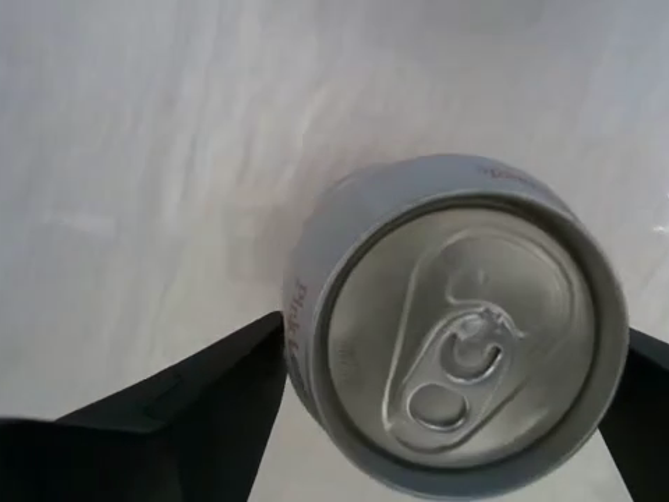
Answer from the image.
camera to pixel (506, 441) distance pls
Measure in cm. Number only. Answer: 8.4
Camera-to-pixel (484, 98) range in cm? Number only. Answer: 18.4
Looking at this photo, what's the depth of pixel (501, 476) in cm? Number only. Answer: 8.2
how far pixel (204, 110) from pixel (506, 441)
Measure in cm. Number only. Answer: 15.9
